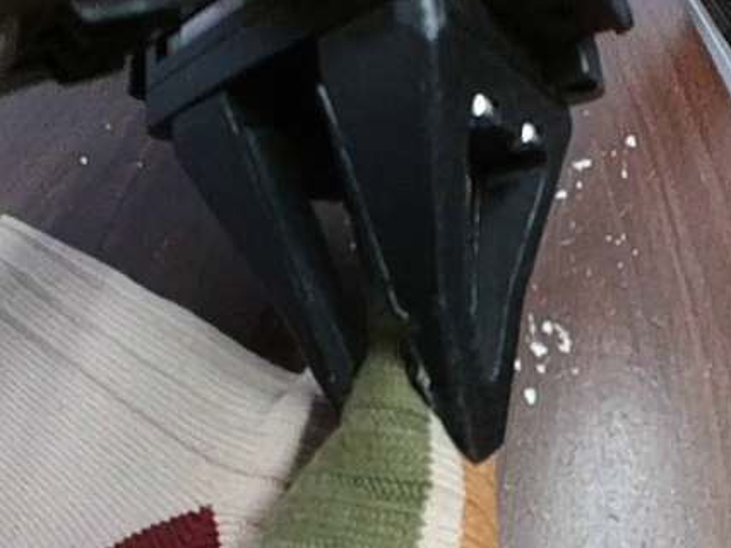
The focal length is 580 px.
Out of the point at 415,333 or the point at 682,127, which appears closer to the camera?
the point at 415,333

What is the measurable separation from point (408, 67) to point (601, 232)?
125 mm

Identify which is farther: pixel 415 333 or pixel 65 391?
pixel 65 391

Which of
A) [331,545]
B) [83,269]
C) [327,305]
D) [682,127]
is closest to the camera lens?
[331,545]

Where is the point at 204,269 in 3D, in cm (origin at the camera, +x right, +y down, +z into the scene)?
(-4.8, -0.2, 16.7)

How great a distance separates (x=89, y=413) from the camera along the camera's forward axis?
0.438 feet

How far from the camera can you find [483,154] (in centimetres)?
11.1

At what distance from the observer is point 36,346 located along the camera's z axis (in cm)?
14.7

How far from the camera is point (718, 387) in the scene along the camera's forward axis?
5.47 inches

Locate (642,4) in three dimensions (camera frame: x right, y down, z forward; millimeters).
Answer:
(177, -185, 325)

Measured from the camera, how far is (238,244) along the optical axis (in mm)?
108

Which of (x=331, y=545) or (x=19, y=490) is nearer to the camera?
(x=331, y=545)

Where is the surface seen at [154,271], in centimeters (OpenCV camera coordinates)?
(-6.3, -0.2, 16.6)

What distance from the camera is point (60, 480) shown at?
0.121m

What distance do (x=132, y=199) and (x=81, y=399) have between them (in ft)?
0.255

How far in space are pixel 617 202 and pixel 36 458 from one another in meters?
0.196

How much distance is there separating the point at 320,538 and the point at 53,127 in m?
0.217

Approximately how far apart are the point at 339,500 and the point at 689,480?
95 millimetres

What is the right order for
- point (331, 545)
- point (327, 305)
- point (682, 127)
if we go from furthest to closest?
point (682, 127)
point (327, 305)
point (331, 545)

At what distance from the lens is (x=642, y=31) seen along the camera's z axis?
0.964 ft

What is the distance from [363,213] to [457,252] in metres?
0.016

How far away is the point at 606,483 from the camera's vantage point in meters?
0.123

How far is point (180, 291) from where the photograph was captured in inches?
6.35
